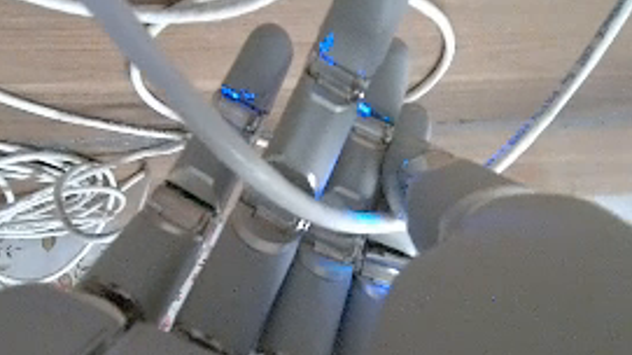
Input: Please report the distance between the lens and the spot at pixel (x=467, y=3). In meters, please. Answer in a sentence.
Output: The spot at pixel (x=467, y=3) sits 0.251 metres from the camera.
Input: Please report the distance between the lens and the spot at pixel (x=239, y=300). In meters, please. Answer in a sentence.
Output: The spot at pixel (x=239, y=300) sits 0.104 metres from the camera.
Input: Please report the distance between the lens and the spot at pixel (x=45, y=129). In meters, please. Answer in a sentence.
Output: The spot at pixel (x=45, y=129) sits 0.339 metres from the camera.
